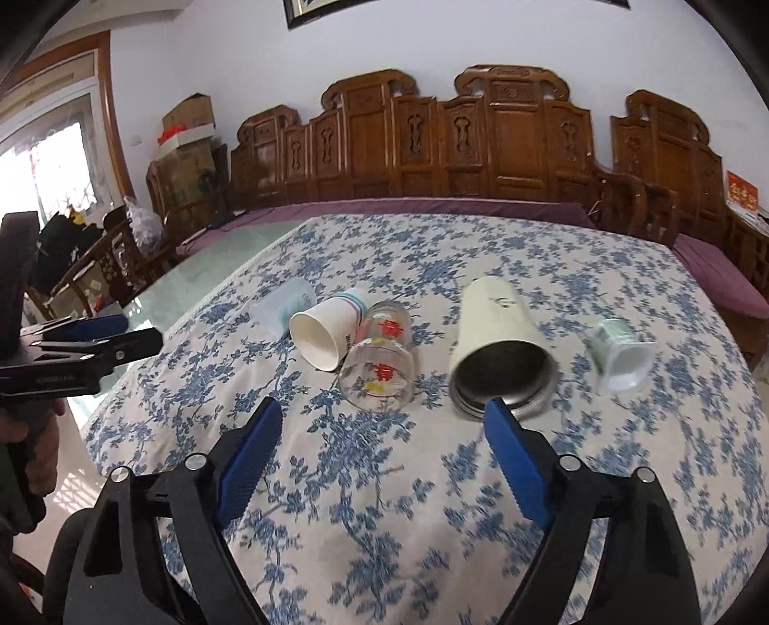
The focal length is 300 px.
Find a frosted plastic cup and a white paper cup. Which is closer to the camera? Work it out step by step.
Frosted plastic cup: at (284, 308), depth: about 37.8 cm
White paper cup: at (327, 332), depth: about 29.5 cm
Compare the depths: 29.5 < 37.8
Answer: white paper cup
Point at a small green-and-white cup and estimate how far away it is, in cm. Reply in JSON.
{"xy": [620, 351], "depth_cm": 20.5}
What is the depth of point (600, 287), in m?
0.368
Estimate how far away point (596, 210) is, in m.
0.850
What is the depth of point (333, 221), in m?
0.745
